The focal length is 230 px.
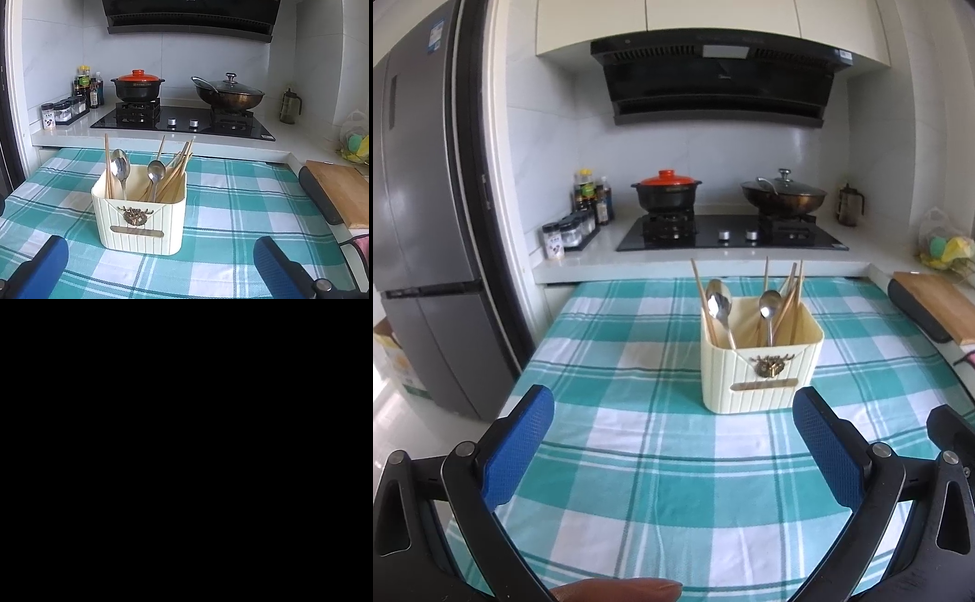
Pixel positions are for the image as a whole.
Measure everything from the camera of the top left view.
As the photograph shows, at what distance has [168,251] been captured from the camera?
38.7cm

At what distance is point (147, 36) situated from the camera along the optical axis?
1.17 m

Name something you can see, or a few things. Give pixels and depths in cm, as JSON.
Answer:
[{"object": "wooden cutting board", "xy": [348, 192], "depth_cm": 49.1}, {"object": "cream ribbed utensil holder", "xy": [140, 219], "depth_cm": 35.2}]

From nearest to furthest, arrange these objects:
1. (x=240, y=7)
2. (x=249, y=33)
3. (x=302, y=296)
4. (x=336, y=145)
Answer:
1. (x=302, y=296)
2. (x=336, y=145)
3. (x=240, y=7)
4. (x=249, y=33)

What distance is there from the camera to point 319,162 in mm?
652

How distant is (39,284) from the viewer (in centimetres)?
6.2

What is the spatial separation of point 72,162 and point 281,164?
29.74 inches

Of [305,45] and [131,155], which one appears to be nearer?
[131,155]

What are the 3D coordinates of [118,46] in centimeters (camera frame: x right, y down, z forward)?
(-37.0, -61.4, 118.8)

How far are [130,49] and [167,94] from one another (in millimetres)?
345

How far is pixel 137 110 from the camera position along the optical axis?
99.4 centimetres

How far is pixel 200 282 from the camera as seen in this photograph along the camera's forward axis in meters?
0.34

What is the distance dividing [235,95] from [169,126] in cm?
29.7

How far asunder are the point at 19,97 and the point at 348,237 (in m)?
1.11

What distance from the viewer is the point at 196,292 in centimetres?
32.0

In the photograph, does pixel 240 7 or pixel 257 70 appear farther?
pixel 257 70

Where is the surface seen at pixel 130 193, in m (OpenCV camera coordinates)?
(-0.114, 0.092, 0.458)

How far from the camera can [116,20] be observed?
3.402ft
